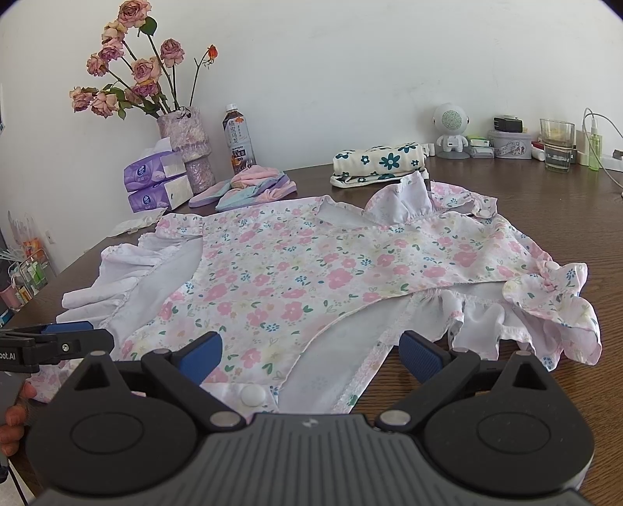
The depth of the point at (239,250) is 34 cm.
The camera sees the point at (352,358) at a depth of 17 cm.
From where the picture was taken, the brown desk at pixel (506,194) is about 35 cm away.
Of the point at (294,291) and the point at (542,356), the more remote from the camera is the point at (294,291).
